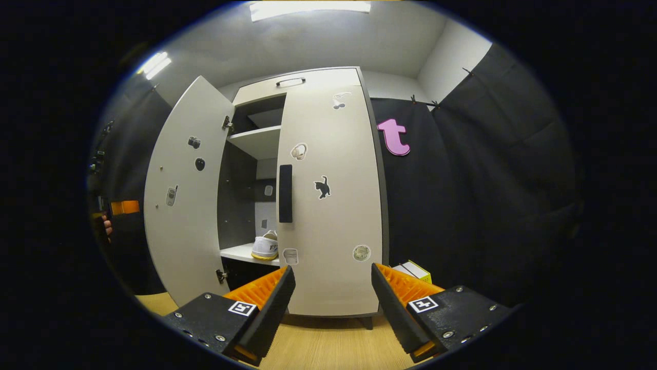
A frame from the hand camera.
Between the white shoe at 265,247 and the point at 453,208, how far is it? [centimetres] -> 97.5cm
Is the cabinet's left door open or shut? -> Wide open
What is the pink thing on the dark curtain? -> It is a pink letter t.
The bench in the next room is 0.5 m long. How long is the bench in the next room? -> 0.5 m
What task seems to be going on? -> The gripper seems to be putting a shoe into the cabinet or taking one out.
